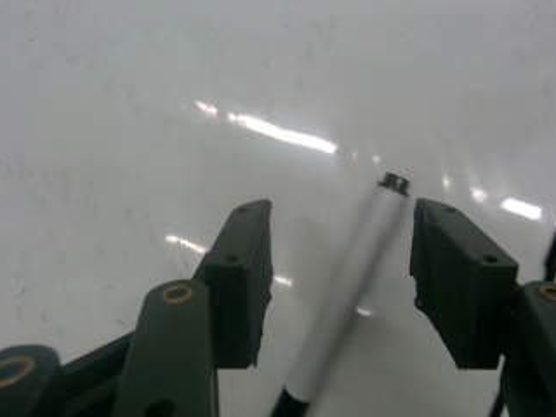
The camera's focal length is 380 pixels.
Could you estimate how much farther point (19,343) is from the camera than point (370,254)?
3.8 cm
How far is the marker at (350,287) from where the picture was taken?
12.2 cm
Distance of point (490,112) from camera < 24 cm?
yes
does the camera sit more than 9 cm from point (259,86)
yes
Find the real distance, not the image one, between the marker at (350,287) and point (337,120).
5.5 cm
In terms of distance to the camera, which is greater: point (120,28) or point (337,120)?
point (120,28)
